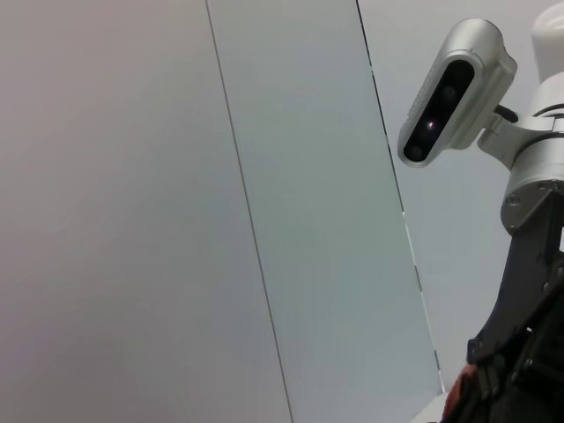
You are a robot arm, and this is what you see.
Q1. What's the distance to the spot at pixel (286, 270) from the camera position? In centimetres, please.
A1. 63.4 cm

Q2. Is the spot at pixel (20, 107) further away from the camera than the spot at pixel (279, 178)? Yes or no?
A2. No

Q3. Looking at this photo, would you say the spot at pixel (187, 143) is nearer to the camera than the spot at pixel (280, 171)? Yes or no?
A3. Yes

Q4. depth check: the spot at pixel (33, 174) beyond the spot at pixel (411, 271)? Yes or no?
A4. No

